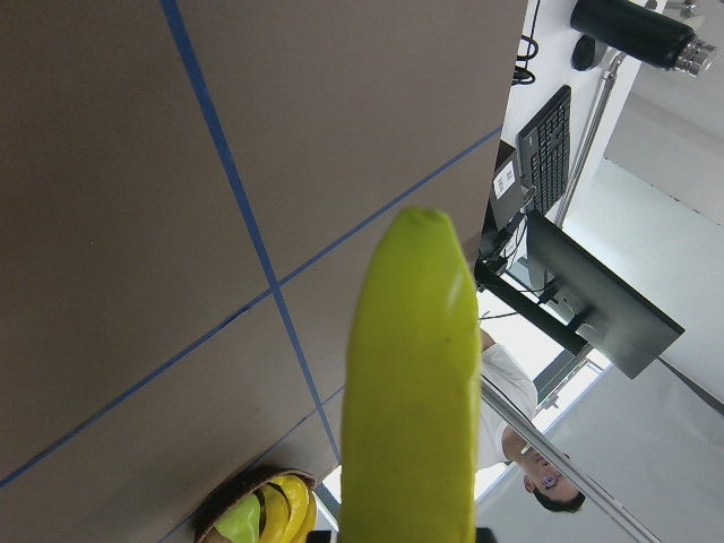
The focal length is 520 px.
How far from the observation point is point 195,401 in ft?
2.12

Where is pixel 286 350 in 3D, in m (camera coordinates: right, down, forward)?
(-0.103, 0.105, 0.719)

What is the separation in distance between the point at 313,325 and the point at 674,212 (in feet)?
6.38

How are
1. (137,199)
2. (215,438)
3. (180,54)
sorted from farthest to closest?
(215,438)
(137,199)
(180,54)

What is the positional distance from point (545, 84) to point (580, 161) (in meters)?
0.47

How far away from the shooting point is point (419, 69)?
1.761 feet

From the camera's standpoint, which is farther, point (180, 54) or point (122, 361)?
point (122, 361)

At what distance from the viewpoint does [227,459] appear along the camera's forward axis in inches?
31.97

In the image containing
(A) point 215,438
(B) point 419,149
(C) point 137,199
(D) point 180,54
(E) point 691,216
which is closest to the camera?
(D) point 180,54

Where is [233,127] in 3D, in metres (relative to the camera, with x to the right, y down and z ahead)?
(-0.104, -0.119, 0.425)

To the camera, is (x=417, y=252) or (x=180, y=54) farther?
(x=180, y=54)

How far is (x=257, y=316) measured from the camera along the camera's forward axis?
62.0cm

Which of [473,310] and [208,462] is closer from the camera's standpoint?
[473,310]

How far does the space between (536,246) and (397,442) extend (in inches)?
39.07

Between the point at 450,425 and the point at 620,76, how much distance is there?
1.29 meters

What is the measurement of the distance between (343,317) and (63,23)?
539 millimetres

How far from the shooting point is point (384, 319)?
132 millimetres

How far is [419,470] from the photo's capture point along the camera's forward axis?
0.401 ft

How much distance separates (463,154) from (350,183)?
0.689 ft

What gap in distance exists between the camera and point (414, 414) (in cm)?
12.4

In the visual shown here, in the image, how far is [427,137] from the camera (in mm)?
626

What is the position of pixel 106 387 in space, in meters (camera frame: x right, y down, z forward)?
(-0.252, 0.112, 0.518)

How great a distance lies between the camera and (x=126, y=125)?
363 mm
